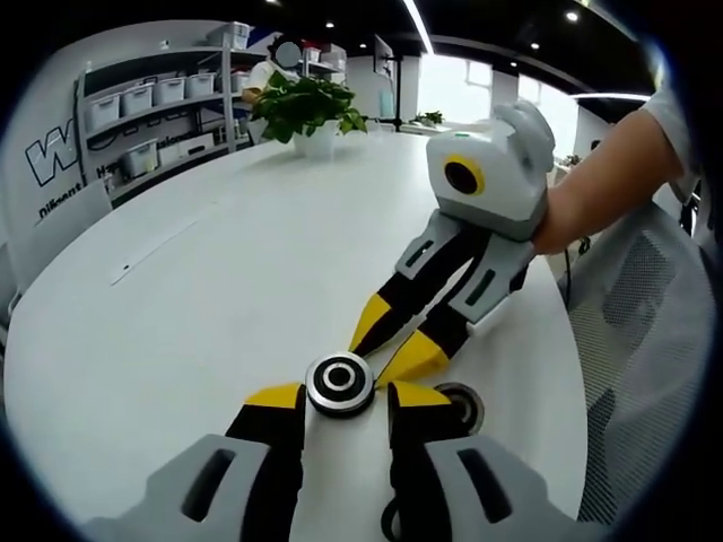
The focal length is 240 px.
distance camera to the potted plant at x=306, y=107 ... 56.2 cm.
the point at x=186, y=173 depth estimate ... 70.5 cm.
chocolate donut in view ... N.
